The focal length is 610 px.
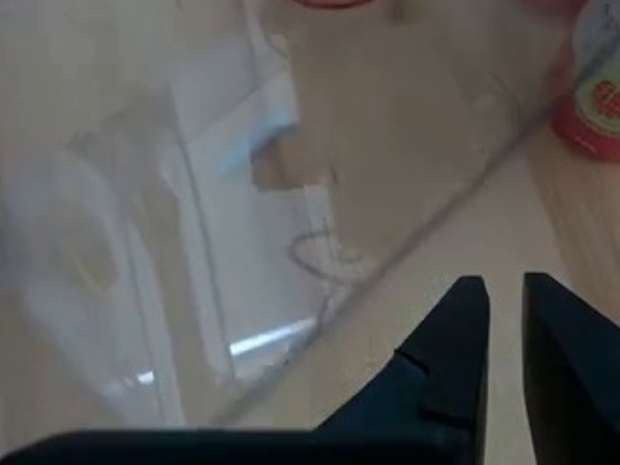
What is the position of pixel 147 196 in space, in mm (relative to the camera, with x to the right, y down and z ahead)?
(-73, -17, 301)

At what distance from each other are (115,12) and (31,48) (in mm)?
44

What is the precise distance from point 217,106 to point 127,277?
3.55 inches

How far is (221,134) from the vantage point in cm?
30.5

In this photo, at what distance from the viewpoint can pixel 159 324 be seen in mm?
286

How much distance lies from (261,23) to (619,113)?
184mm

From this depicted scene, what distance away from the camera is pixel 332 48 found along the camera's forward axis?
1.021 feet

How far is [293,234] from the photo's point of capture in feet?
0.949

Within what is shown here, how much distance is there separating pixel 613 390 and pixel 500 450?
214 millimetres

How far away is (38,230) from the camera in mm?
302

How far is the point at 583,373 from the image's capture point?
0.214 ft

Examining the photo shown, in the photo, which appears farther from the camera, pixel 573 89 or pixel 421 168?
pixel 421 168

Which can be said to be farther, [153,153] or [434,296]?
[153,153]

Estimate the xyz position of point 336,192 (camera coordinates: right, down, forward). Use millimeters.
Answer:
(13, -19, 292)

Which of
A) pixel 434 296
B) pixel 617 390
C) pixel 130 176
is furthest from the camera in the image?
pixel 130 176

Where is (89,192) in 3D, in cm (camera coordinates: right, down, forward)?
(-9.9, -1.9, 30.5)

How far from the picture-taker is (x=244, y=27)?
1.049ft

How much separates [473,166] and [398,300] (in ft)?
0.244

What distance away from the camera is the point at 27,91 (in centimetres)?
32.2

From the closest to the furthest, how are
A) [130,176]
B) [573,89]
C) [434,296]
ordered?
[573,89] < [434,296] < [130,176]

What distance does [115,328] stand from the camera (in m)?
0.287

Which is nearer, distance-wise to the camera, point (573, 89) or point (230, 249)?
point (573, 89)

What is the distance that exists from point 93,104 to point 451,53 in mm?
178
